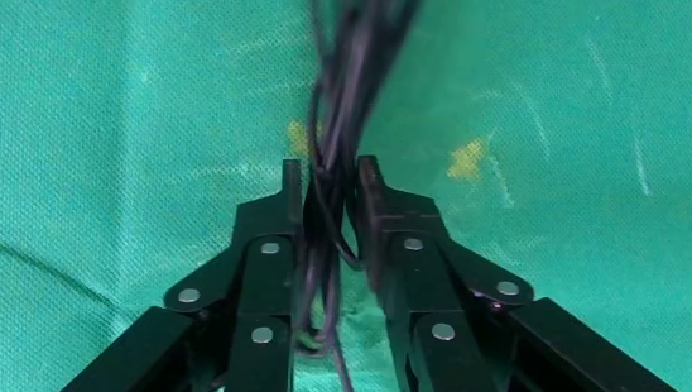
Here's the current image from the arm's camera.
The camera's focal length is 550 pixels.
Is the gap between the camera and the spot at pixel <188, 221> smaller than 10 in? Yes
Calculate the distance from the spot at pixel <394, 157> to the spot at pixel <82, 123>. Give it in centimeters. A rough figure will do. 10 cm
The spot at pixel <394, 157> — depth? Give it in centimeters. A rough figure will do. 18 cm
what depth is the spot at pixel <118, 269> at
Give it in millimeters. 162 mm
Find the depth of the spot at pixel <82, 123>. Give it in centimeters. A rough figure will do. 15 cm
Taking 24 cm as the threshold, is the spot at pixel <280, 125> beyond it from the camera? No
